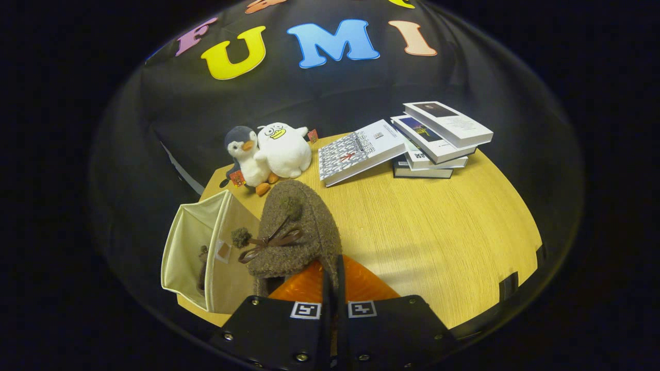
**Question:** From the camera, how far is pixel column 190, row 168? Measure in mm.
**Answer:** It's roughly 787 millimetres from the lens.

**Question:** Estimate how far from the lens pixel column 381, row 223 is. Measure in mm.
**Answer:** Depth: 361 millimetres.

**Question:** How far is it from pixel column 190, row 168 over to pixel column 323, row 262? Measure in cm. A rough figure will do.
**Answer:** They're about 116 centimetres apart.

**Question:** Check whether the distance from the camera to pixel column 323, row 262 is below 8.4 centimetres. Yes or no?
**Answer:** No.

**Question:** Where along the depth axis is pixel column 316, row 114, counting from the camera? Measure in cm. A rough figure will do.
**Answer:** The depth is 71 centimetres.

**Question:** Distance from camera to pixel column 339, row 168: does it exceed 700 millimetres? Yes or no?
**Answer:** No.

